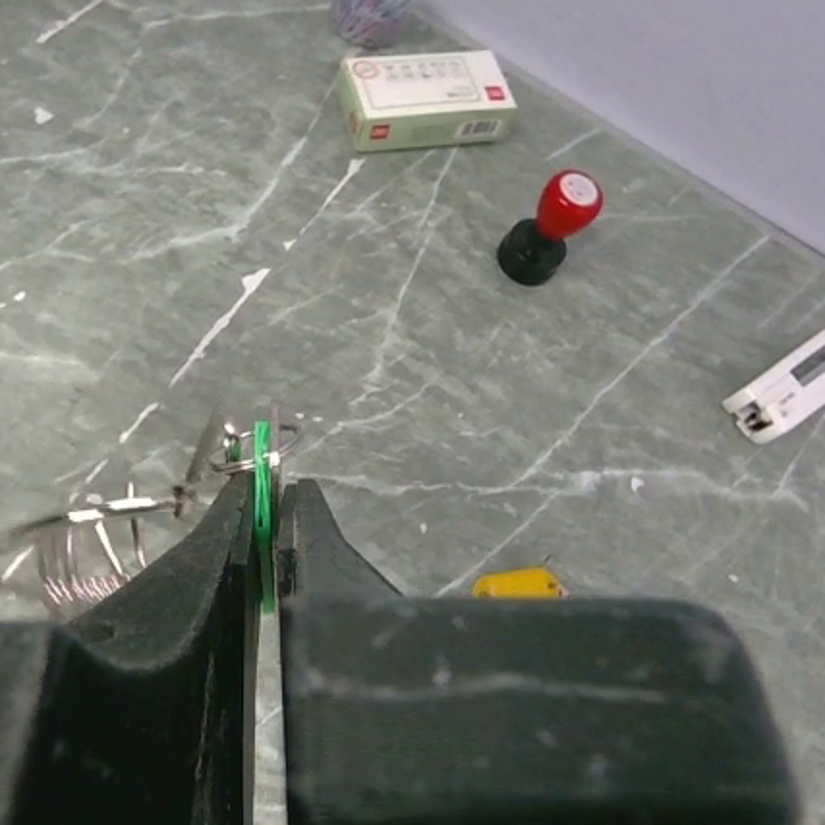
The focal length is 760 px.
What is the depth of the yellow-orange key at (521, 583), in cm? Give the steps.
True size ≈ 4.7 cm
Endpoints: (476, 583), (559, 583)
Size in pixels = 559 − 476 = 83 px
Depth = focal length × true size ÷ size in pixels = 760 × 4.7 ÷ 83 = 43.0 cm
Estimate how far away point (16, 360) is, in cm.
41.6
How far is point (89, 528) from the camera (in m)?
0.387
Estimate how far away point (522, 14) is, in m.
0.580
